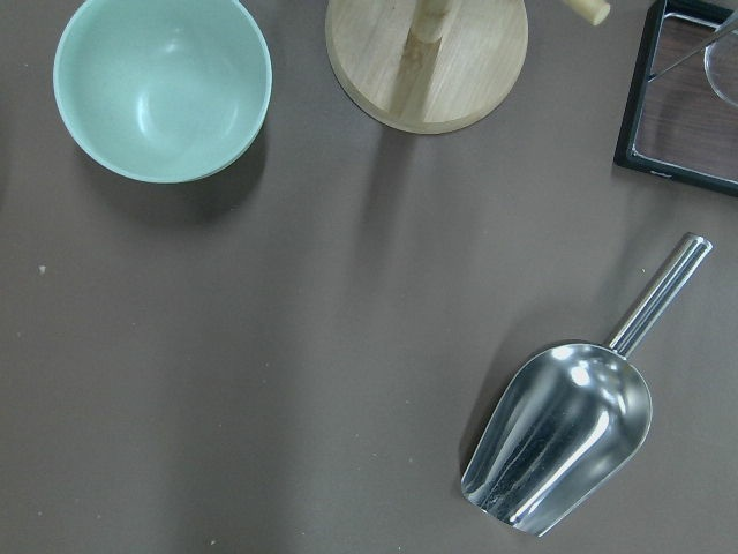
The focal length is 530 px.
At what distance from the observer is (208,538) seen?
0.380 meters

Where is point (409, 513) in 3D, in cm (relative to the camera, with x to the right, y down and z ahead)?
(2.9, 17.3, 38.8)

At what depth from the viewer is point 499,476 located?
38.0 centimetres

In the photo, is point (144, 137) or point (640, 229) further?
point (640, 229)

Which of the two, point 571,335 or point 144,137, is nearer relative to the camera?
point 144,137

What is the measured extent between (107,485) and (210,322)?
13.5cm

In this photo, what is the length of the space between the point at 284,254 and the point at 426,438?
0.557 ft

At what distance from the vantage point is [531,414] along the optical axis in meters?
0.375

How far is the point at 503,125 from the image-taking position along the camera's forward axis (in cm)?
40.1

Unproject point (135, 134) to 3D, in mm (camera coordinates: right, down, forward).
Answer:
(-162, -97, 368)

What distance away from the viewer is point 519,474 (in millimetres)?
378

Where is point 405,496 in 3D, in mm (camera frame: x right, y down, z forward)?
(25, 161, 389)

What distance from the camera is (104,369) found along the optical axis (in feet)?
1.246

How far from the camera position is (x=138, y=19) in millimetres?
351

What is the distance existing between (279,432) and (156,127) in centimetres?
23.4

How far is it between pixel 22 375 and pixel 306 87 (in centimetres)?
28.9

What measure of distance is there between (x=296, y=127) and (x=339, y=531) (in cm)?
29.5

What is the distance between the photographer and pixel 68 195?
1.253 ft

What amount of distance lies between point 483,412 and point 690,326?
17.1 cm

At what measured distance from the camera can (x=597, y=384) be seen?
0.369 m

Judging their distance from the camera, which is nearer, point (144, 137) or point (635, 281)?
point (144, 137)
